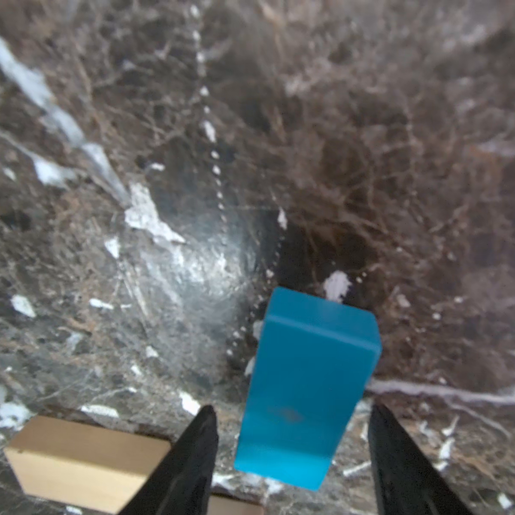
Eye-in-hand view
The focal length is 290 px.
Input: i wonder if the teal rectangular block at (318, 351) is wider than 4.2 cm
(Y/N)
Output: N
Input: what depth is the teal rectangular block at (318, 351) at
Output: 7.1 cm from the camera.
